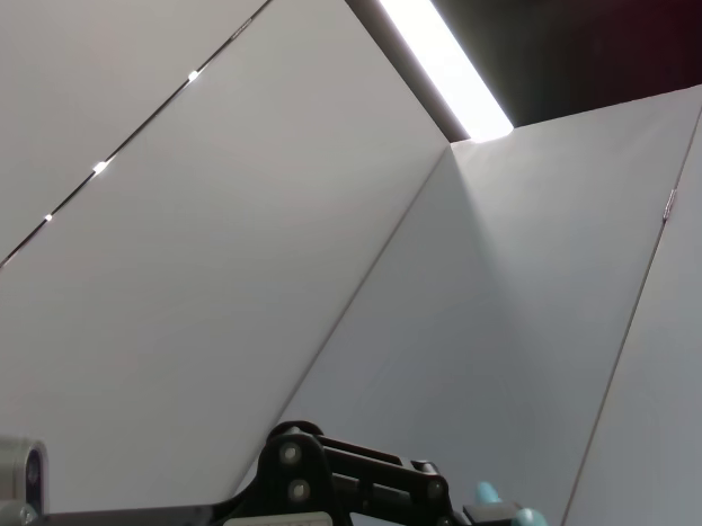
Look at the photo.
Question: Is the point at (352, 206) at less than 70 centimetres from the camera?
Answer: no

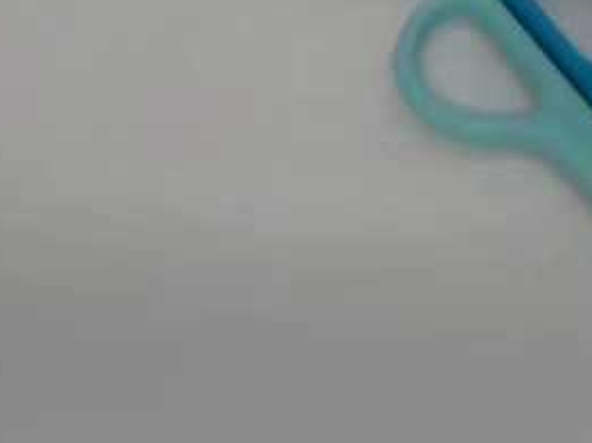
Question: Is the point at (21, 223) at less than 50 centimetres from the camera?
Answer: yes

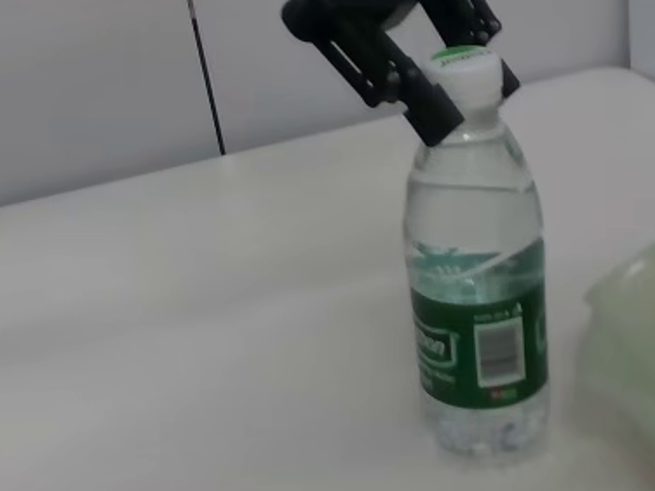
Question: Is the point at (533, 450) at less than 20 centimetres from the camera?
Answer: no

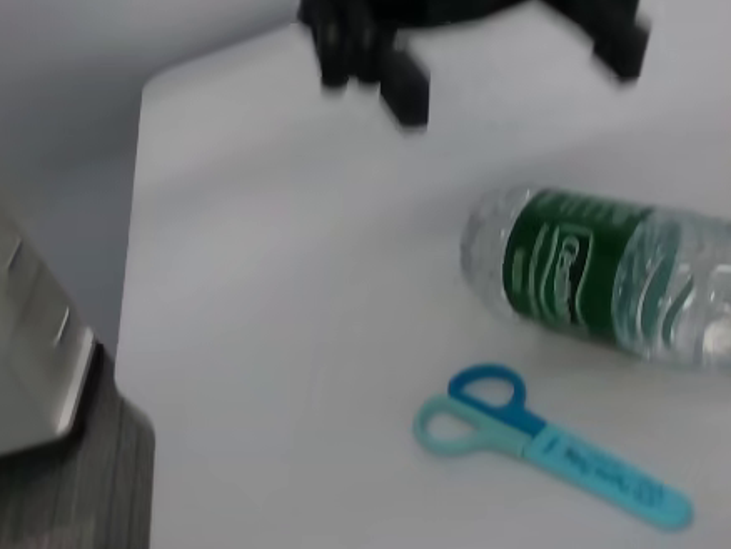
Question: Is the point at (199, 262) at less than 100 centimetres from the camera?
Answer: yes

